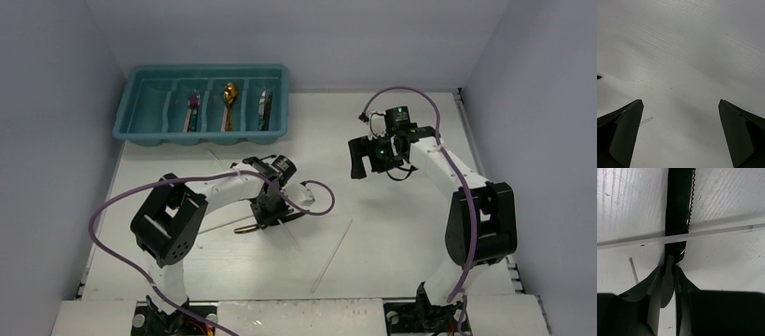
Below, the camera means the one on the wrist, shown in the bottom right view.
Give me the range from the camera to the knife at [679, 203]. Measure in inches. Roughly is fine. Answer: 4
Report the depth value at point [694, 203]. Measure in inches. Roughly is fine. Answer: 4
What's the camera depth reading for point [694, 222] in inches? Roughly is fine. Answer: 4
